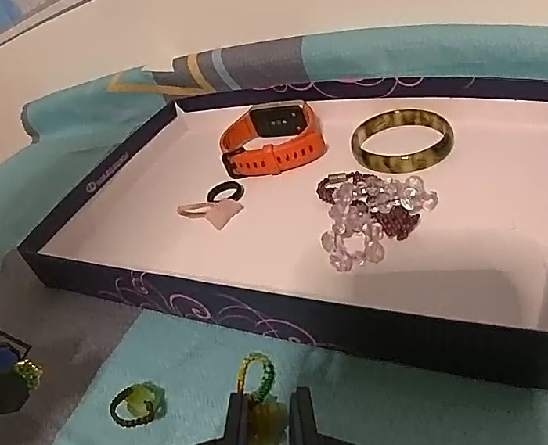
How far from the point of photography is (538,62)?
28.7 centimetres

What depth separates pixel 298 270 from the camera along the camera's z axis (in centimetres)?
22.5

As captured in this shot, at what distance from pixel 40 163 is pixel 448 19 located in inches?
16.84

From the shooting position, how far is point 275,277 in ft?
0.738

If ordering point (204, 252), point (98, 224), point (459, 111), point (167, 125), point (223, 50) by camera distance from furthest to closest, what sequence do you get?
point (223, 50) > point (167, 125) > point (98, 224) > point (459, 111) > point (204, 252)

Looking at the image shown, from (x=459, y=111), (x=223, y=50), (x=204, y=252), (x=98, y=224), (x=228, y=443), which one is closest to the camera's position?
(x=228, y=443)

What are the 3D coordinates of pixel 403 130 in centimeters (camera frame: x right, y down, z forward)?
(8.2, -6.0, 29.7)

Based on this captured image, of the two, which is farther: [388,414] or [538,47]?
[538,47]

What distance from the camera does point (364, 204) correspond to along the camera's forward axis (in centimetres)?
23.2

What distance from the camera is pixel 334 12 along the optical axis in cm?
36.3

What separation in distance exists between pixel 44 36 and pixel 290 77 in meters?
0.345

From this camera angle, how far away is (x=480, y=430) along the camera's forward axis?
0.450 feet

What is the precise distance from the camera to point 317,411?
16.4cm

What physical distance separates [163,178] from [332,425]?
0.761 feet

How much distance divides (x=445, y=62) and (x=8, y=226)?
0.385 meters

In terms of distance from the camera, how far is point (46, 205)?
15.16 inches

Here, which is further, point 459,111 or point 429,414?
point 459,111

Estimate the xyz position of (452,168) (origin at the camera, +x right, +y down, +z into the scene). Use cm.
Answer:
(9.7, -3.1, 24.9)

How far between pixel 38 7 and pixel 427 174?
1.654 feet

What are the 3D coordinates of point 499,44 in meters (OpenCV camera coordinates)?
(0.158, -0.131, 0.298)

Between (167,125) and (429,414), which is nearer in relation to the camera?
(429,414)

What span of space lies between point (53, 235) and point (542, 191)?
0.292m

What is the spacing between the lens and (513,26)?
0.297 metres
